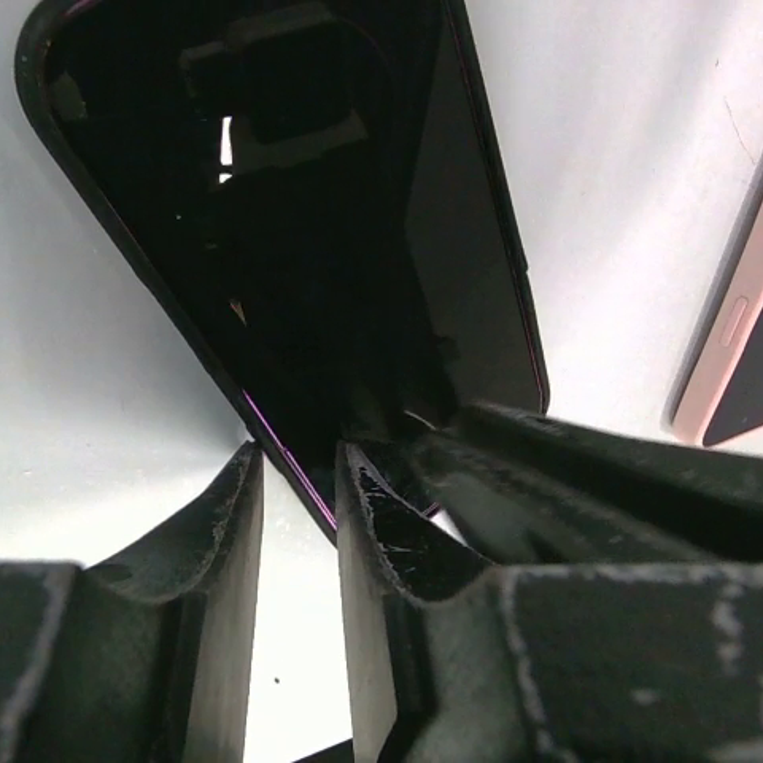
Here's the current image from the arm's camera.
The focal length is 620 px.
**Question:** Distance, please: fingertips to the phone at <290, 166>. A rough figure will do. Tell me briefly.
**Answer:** About 67 mm.

